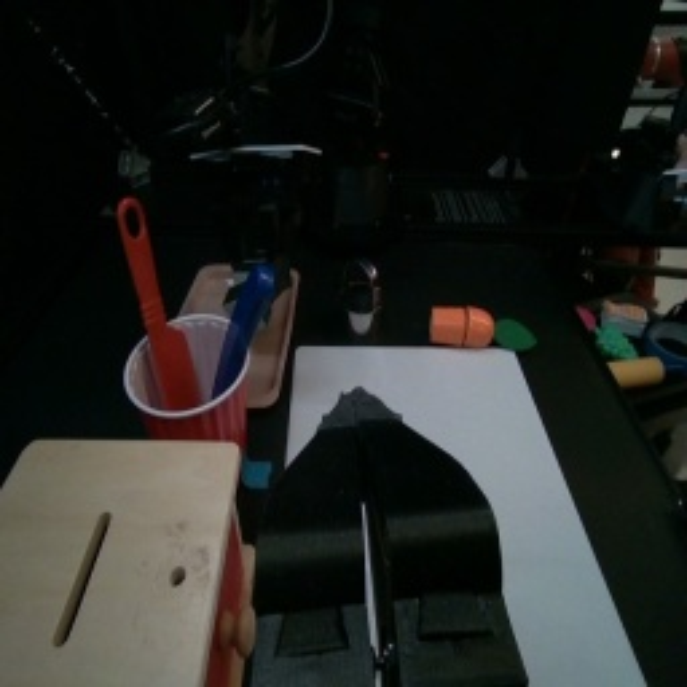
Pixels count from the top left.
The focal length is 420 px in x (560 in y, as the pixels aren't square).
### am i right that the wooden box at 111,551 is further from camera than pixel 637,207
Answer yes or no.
no

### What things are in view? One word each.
Box, cup, utensils, tray, gripper, sheet

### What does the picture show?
A black gripper reaches over a white sheet on a dark table, with a wooden box, a cup of red and blue utensils, a tray and some colourful items around it.

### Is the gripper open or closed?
It looks closed

